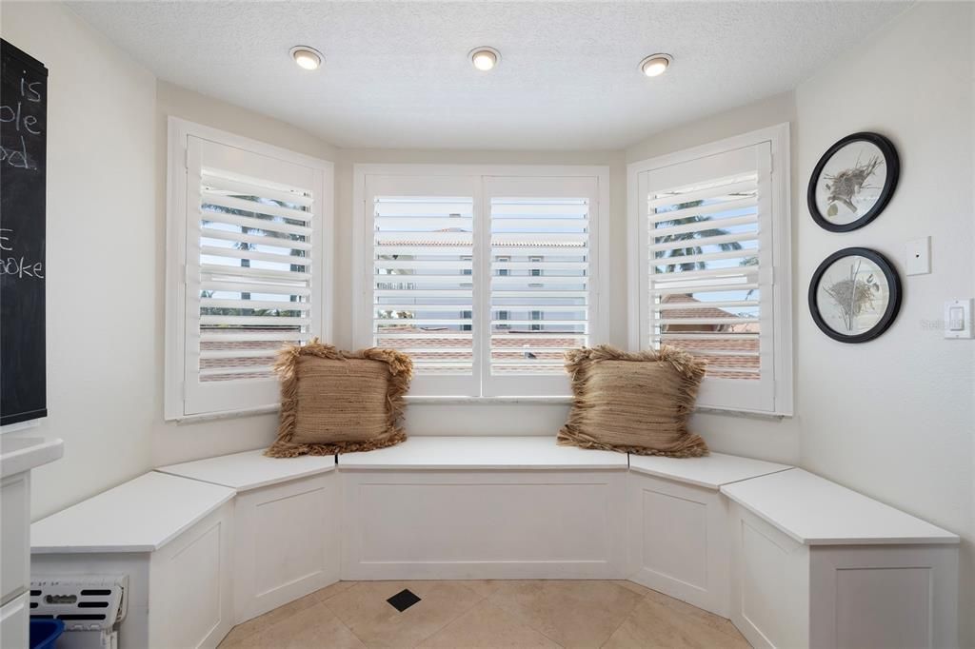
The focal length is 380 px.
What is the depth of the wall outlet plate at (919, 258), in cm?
136.4
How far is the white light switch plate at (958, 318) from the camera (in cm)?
125.7
